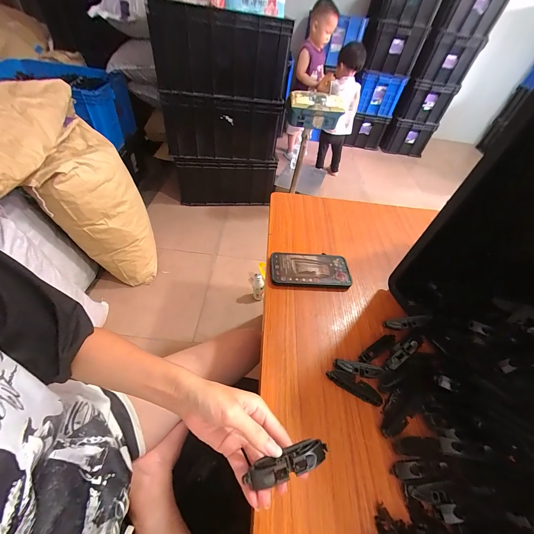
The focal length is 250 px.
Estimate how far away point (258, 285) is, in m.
1.115
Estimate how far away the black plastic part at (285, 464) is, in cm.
22.7
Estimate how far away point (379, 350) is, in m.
0.392
